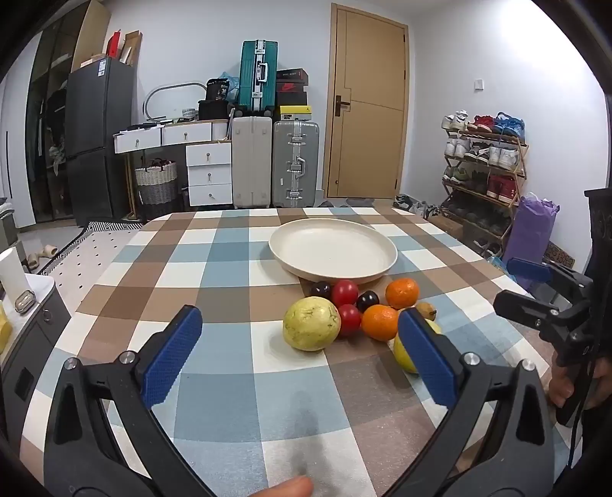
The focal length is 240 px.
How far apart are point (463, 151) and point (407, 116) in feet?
5.211

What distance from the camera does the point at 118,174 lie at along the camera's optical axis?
1.949 metres

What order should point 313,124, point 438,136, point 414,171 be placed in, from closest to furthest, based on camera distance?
point 313,124 < point 438,136 < point 414,171

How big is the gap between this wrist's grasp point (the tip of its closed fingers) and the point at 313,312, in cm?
10.7

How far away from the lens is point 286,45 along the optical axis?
204.1 cm

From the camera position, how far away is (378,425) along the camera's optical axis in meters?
0.156

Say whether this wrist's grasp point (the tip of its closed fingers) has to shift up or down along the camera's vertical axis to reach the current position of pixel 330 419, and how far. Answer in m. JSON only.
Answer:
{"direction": "down", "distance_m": 0.128}

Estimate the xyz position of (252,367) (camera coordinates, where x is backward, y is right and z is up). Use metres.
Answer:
(-0.218, -0.049, -0.134)

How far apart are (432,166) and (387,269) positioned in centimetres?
288.5

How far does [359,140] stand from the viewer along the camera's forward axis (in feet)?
9.295

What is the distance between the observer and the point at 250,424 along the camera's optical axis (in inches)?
6.20

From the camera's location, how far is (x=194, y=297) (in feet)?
1.028

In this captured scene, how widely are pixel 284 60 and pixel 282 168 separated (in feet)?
4.839

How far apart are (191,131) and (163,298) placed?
75.67 inches

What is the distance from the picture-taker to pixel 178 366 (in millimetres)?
79

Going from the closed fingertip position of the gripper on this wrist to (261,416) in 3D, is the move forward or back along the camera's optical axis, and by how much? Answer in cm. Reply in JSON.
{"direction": "forward", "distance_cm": 3.6}

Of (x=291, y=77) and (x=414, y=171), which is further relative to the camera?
(x=414, y=171)

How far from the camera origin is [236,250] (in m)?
0.451

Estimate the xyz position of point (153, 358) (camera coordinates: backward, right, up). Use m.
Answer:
(-0.064, -0.052, -0.042)

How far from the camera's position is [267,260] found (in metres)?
0.424

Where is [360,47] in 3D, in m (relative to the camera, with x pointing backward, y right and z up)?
(-2.198, 0.786, 2.472)

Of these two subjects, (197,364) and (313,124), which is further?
(313,124)

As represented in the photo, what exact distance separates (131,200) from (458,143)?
340.3cm

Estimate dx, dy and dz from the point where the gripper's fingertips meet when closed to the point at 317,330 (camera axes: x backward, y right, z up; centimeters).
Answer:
(-8.9, 1.8, -5.4)

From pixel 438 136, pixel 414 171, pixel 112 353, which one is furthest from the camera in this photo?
pixel 414 171

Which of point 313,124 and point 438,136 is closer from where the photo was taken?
point 313,124

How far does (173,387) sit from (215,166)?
2002 mm
